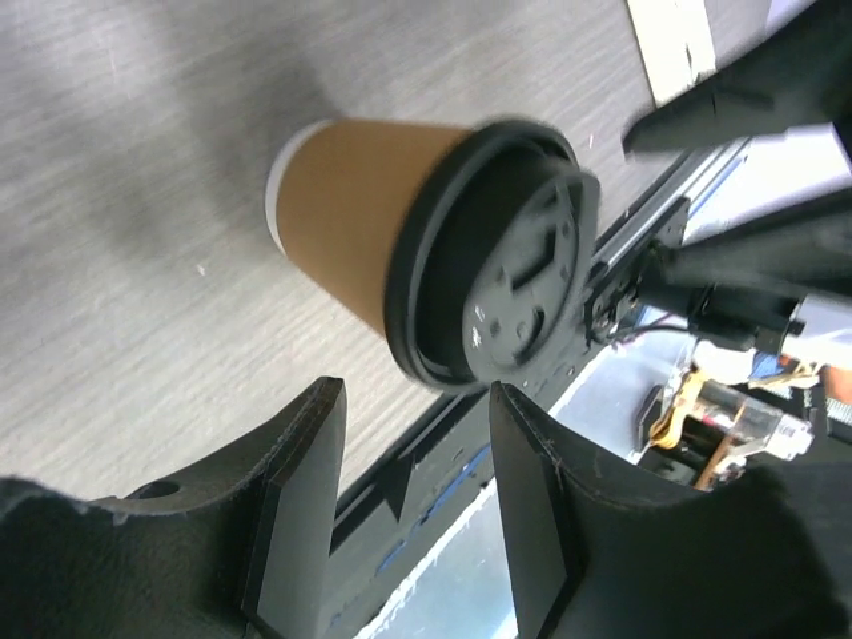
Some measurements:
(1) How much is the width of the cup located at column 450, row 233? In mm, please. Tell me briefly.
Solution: 109 mm
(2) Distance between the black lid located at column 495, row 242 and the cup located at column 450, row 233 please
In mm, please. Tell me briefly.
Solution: Around 12 mm.
